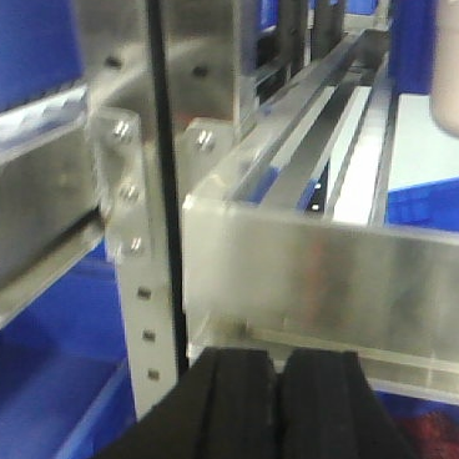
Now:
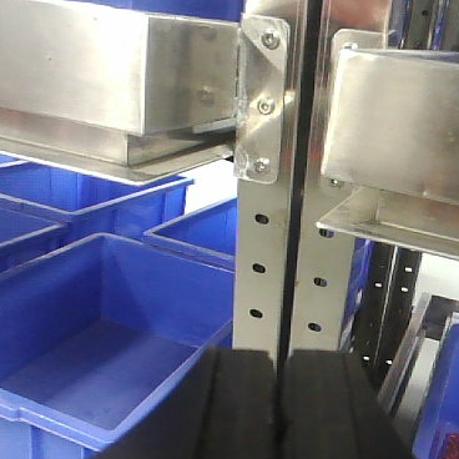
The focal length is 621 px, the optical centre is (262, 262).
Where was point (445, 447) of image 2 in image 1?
hidden
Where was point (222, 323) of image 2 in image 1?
hidden
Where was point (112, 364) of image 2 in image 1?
[24, 400]
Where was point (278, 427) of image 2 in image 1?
on the gripper
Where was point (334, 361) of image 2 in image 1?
on the gripper
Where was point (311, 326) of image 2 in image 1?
hidden
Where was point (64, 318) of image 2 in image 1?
out of view
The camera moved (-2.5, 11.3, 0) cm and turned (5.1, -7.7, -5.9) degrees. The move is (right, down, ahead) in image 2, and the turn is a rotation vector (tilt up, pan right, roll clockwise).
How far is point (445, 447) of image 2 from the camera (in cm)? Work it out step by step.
Match in image 1: hidden, so can't triangulate
Depth ≈ 90.4 cm
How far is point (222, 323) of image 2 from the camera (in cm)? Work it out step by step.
Match in image 1: hidden, so can't triangulate
Depth ≈ 115.1 cm
